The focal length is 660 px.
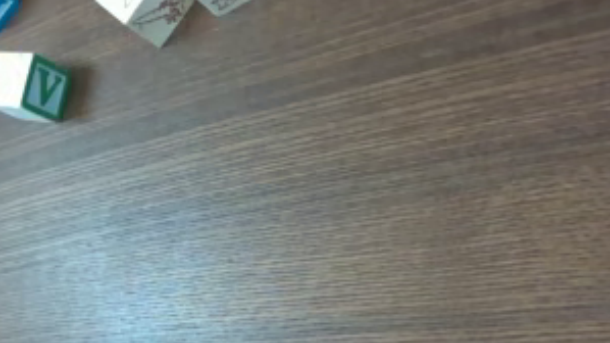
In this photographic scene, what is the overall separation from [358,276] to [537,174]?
72 millimetres

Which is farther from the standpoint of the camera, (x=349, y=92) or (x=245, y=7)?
(x=245, y=7)

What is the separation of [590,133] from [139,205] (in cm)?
18.8

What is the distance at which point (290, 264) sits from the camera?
0.901ft

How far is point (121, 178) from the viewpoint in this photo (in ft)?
1.047

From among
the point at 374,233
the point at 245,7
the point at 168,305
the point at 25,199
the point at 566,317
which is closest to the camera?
the point at 566,317

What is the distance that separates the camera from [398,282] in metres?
0.257

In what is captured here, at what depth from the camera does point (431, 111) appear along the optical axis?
0.884 feet

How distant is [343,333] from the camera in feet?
0.852

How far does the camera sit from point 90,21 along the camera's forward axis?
13.90 inches

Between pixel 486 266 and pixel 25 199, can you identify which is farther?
pixel 25 199

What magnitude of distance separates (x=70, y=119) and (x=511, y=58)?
8.41 inches

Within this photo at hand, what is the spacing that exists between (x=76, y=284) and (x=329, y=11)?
17.6 centimetres

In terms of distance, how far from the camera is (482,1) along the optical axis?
0.896 ft

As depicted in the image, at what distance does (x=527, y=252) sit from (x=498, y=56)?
73mm

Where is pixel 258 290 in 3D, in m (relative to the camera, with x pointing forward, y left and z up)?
(0.277, 0.020, -0.050)

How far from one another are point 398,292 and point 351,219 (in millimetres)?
34

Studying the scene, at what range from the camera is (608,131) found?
24.4 centimetres

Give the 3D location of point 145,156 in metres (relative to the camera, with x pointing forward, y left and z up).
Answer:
(0.316, 0.078, 0.008)

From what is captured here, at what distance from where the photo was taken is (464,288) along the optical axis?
0.248m

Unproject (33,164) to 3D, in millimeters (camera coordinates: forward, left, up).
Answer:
(345, 148, 5)

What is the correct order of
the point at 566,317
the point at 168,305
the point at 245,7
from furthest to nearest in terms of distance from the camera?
the point at 245,7
the point at 168,305
the point at 566,317
